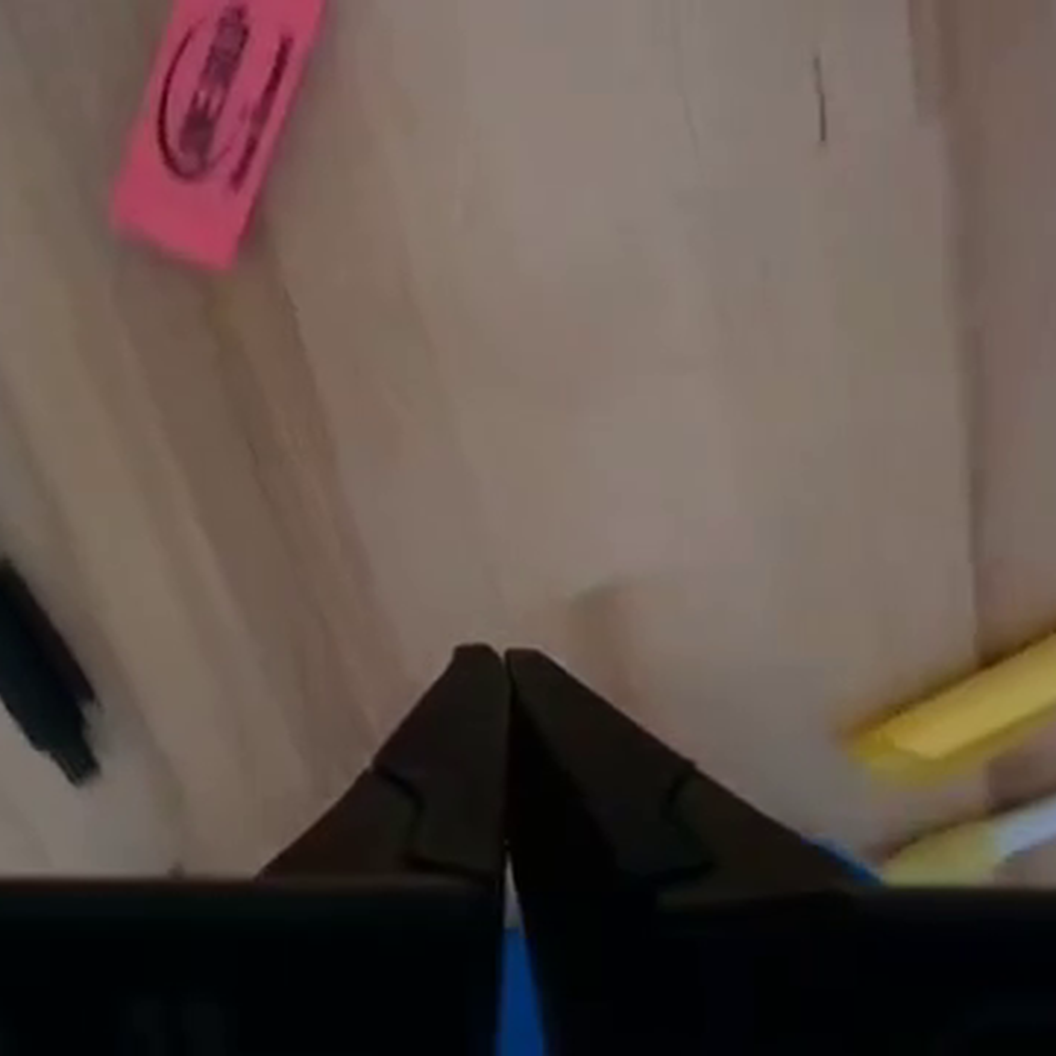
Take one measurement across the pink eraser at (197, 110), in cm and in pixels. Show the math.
True size: about 1.9 cm
Edges: (147, 92), (277, 139)
Apparent size = sqrt((277 - 147)^2 + (139 - 92)^2) = 138 px
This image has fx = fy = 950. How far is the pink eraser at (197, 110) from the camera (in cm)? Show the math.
Distance = focal length * true size / apparent size = 950 * 1.9 / 138 = 13.1 cm
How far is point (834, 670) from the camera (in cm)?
19.1
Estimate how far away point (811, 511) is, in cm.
17.7
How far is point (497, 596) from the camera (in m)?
0.175
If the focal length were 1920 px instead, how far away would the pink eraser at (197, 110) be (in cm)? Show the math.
Distance = focal length * true size / apparent size = 1920 * 1.9 / 138 = 26.4 cm
